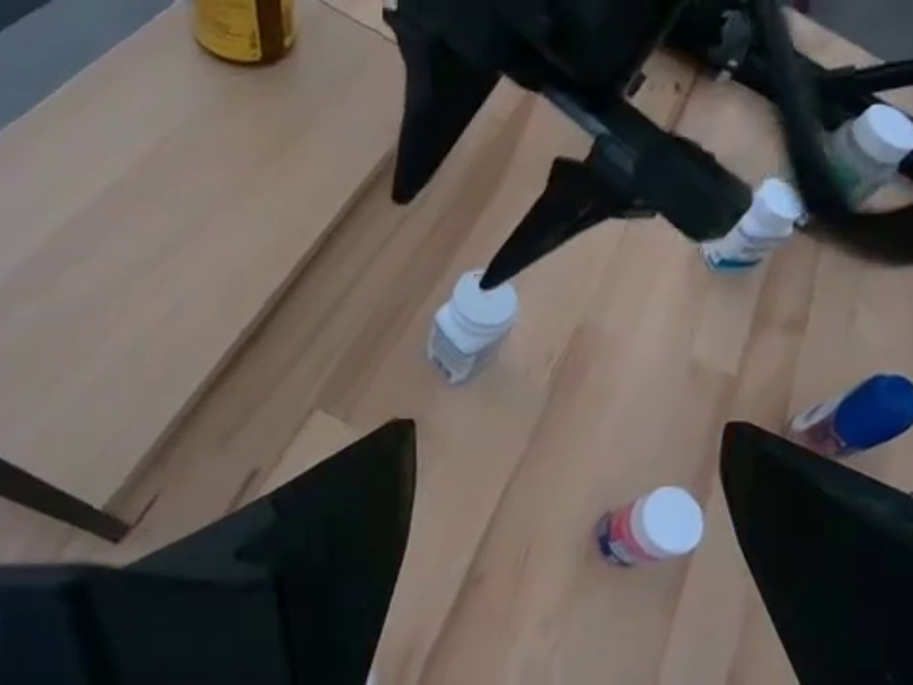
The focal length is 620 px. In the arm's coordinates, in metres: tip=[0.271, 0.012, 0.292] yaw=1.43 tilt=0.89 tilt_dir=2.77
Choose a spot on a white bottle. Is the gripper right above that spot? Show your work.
White bottle: pixel (474, 320)
Going straight down, the gripper lands at: (407, 623)
Gap right in the picture: about 0.017 m
Gap up in the picture: about 0.158 m
Picture right, in the arm's axes = (cos(yaw), sin(yaw)) = (cos(1.43), sin(1.43)) = (0.140, 0.990)
Picture up, in the arm's axes = (-sin(yaw), cos(yaw)) = (-0.990, 0.140)
Move = gap right * picture right + gap up * picture up = 0.017 * (0.140, 0.990) + 0.158 * (-0.990, 0.140) = (-0.154, 0.039) m
Goal = tip + move = (0.271, 0.012) + (-0.154, 0.039) = (0.117, 0.051) m
Distance to move = sqrt((-0.154)^2 + 0.039^2) = 0.159 m
Lined up (within 0.02 m)? 0.159 >= 0.02, so no
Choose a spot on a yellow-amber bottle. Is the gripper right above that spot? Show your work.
Yellow-amber bottle: pixel (242, 27)
Going straight down, the gripper lands at: (407, 623)
Gap right in the picture: about -0.155 m
Gap up in the picture: about 0.362 m
Picture right, in the arm's axes = (cos(yaw), sin(yaw)) = (cos(1.43), sin(1.43)) = (0.140, 0.990)
Picture up, in the arm's axes = (-sin(yaw), cos(yaw)) = (-0.990, 0.140)
Move = gap right * picture right + gap up * picture up = -0.155 * (0.140, 0.990) + 0.362 * (-0.990, 0.140) = (-0.380, -0.103) m
Goal = tip + move = (0.271, 0.012) + (-0.380, -0.103) = (-0.109, -0.091) m
Distance to move = sqrt((-0.380)^2 + (-0.103)^2) = 0.394 m
Lined up (within 0.02 m)? 0.394 >= 0.02, so no
